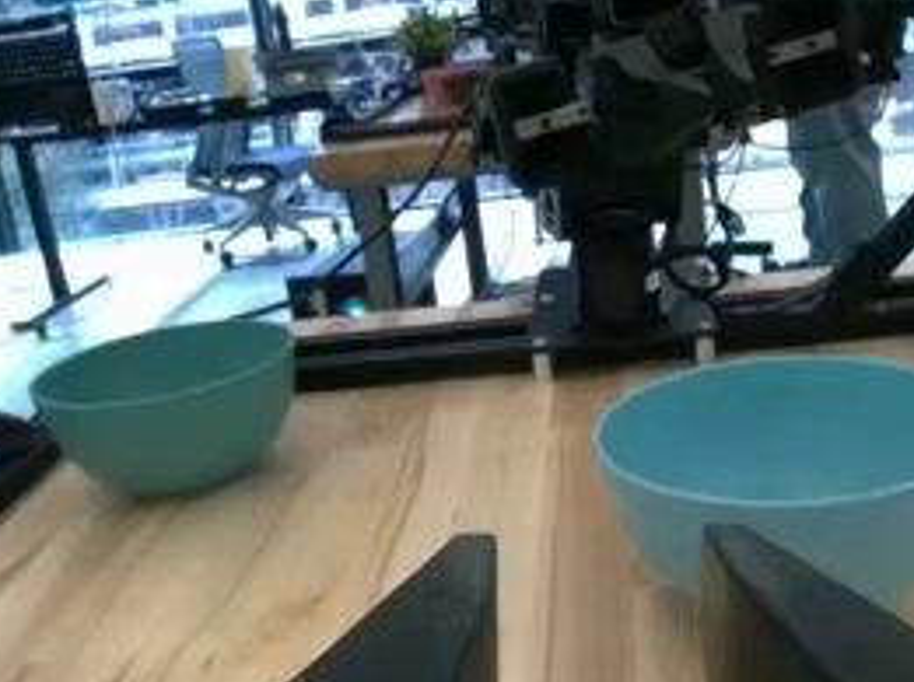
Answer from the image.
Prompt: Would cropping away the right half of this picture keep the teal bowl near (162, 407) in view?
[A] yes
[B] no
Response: [A]

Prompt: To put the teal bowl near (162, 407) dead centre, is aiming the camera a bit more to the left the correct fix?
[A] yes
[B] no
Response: [A]

